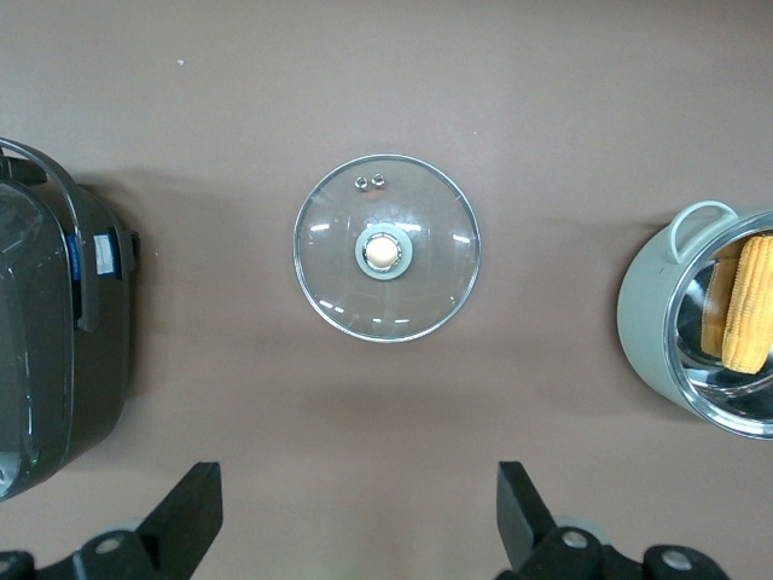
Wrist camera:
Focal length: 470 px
Before grasping the pot located at x=657, y=344, should you move the gripper right? (yes/no)
yes
Q: how far are the fingertips from the lid located at x=387, y=249?
approximately 0.42 m
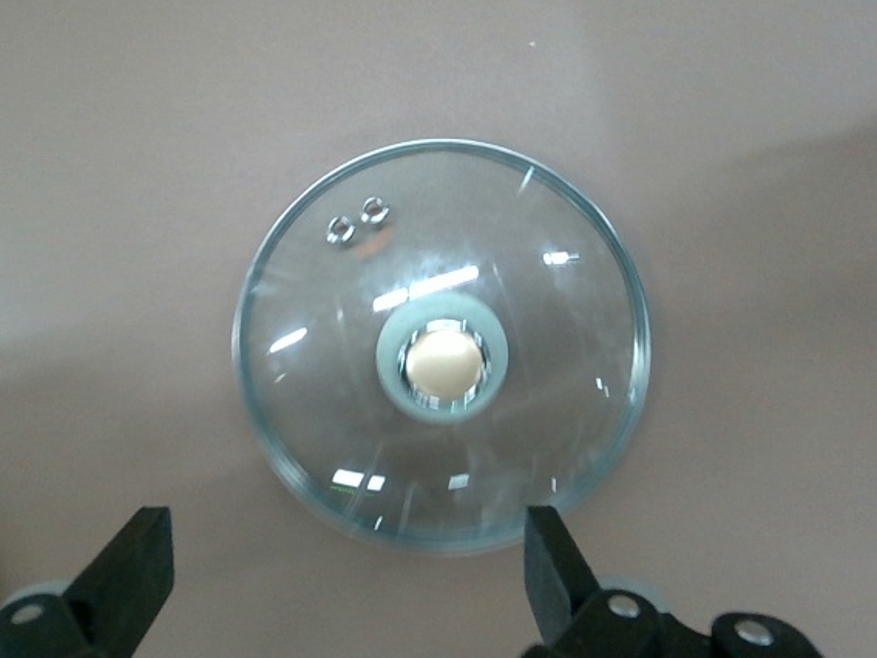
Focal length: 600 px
Before grasping the lid located at x=439, y=363, should you move the gripper right? (yes/no)
yes
